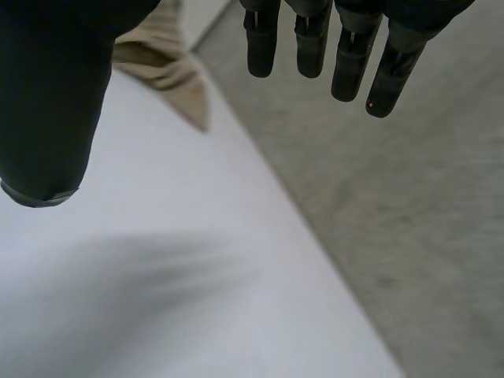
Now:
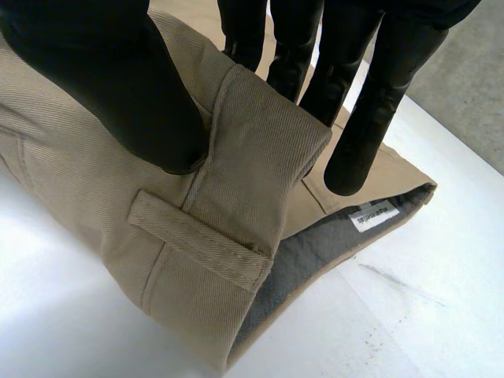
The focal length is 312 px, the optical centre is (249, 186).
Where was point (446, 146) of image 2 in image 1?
[319, 285]
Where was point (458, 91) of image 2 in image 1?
[343, 228]
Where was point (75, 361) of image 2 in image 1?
out of view
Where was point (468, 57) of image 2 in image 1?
[355, 200]
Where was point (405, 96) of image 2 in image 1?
[299, 218]
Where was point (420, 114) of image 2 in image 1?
[307, 242]
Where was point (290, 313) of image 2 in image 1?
out of view
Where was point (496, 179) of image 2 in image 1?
[360, 325]
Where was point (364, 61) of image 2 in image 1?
[271, 172]
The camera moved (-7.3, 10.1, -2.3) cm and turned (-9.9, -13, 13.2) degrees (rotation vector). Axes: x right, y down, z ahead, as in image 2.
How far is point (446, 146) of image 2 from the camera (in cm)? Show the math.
Match in image 1: (319, 285)
Lens distortion: small
Without the rotation = (319, 285) rotated by (9.9, 13, -13.2) degrees = (411, 207)
Disparity in y = 207 - 146 = 61 px
Pixels from centre = 207 - 186 = 21 px
Depth = (focal length * move down - pixels from centre * move ahead) / disparity = (312 * 10.1 - 21 * (-2.3)) / 61 = (3151.2 - (-48.3)) / 61 = 3199.5 / 61 = 52.5 cm
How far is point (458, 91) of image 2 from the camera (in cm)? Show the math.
Match in image 1: (343, 228)
Lens distortion: small
Without the rotation = (343, 228) rotated by (9.9, 13, -13.2) degrees = (428, 142)
Disparity in y = 142 - 91 = 51 px
Pixels from centre = 142 - 186 = -44 px
Depth = (focal length * move down - pixels from centre * move ahead) / disparity = (312 * 10.1 - (-44) * (-2.3)) / 51 = (3151.2 - 101.2) / 51 = 3050 / 51 = 59.8 cm
